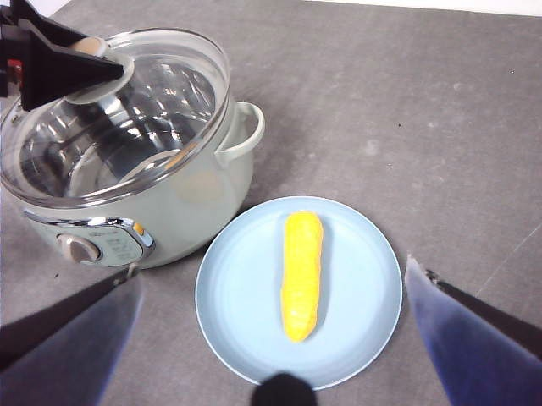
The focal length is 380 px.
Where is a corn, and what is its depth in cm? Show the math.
Location: (301, 271)
Opposite edges: (297, 342), (305, 211)
Span in the image = √((305 − 297)² + (342 − 211)²) = 131 px
Actual span ≈ 12.8 cm
Distance from the camera = focal length × actual span ÷ span in the image = 380 × 12.8 ÷ 131 = 37.1 cm
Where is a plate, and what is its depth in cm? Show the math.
Location: (245, 296)
Opposite edges: (196, 281), (403, 301)
Span in the image = √((403 − 196)² + (301 − 281)²) = 208 px
Actual span ≈ 20.0 cm
Distance from the camera = focal length × actual span ÷ span in the image = 380 × 20.0 ÷ 208 = 36.5 cm
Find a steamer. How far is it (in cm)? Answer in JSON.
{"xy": [203, 187], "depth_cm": 36.0}
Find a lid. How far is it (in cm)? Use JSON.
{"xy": [127, 127], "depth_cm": 46.9}
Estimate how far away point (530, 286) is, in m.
0.359
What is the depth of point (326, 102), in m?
0.549
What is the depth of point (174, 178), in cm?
33.2
